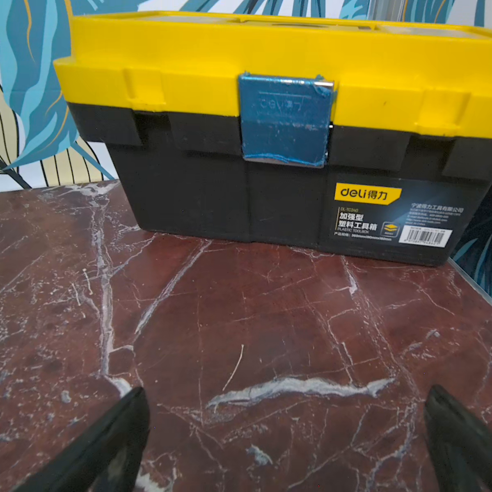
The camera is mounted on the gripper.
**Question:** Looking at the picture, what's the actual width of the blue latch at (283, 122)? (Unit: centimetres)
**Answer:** The real-world width of the blue latch at (283, 122) is close to 6.5 centimetres.

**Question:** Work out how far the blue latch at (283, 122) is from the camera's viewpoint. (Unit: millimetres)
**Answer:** From the viewpoint of this photo, the blue latch at (283, 122) is 201 millimetres away.

